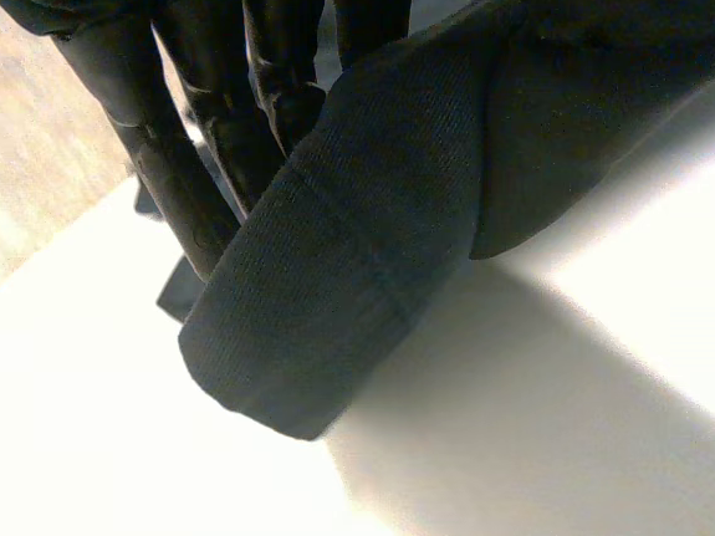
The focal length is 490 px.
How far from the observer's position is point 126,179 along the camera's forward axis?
0.625m

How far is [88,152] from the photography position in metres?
0.597

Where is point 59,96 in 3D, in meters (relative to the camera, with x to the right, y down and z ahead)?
(-0.347, -0.200, 0.563)

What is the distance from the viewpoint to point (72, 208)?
0.614 metres

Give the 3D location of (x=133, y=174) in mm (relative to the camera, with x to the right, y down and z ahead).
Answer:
(-287, -120, 623)

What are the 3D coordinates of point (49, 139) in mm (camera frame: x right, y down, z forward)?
(-367, -152, 575)

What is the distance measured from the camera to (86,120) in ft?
1.913

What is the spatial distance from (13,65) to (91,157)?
4.73 inches

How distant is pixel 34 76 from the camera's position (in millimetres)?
546

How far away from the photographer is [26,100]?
551 millimetres

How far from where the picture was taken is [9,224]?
0.592 meters

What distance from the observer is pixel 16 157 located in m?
0.569

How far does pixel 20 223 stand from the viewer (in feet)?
1.956
